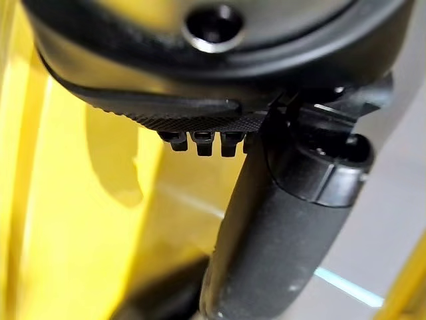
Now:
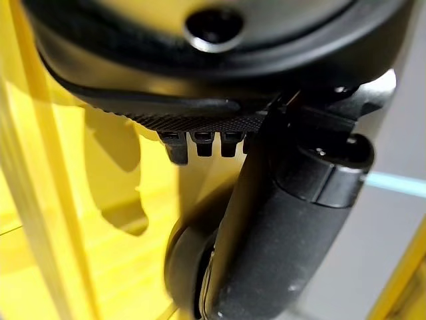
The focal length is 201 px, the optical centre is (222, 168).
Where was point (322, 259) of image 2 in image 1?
on the gripper
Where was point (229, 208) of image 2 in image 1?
on the gripper
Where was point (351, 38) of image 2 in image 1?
on the gripper
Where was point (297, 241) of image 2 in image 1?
on the gripper
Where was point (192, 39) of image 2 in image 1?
moved
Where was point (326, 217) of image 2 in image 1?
on the gripper
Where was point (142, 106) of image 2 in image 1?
on the gripper
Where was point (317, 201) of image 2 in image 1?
on the gripper
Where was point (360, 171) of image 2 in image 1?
on the gripper
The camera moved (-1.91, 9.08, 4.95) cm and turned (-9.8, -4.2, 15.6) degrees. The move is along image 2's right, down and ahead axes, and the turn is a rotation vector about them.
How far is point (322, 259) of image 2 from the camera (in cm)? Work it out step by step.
In image 1: it moves with the camera, so can't triangulate
Depth ≈ 6.1 cm
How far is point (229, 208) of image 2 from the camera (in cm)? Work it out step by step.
In image 1: it moves with the camera, so can't triangulate
Depth ≈ 7.4 cm
